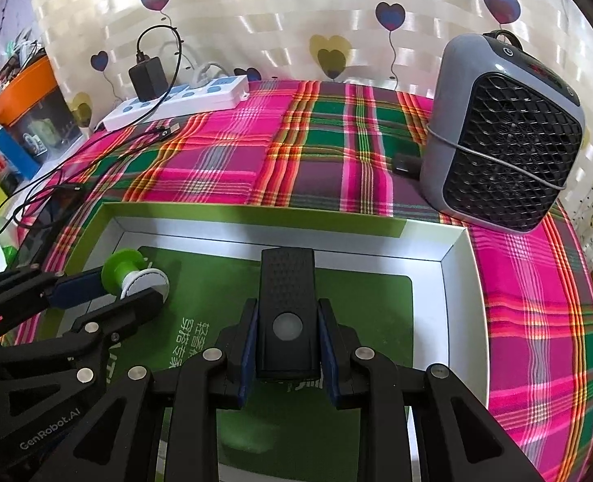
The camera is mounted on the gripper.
From the lens, the spot at [263, 157] is about 21cm away.
The segment joining the spot at [251, 408] and the spot at [263, 157] has a length of 19cm.
Of the spot at [470, 369] and the spot at [270, 92], the one nearer the lens is the spot at [470, 369].
Between the spot at [251, 408] and the spot at [339, 273], the nearer to the camera turns out to be the spot at [251, 408].
From where the picture was taken, the spot at [195, 105] is about 28cm away.
The z-distance from the camera to the spot at [476, 255] is 14cm.
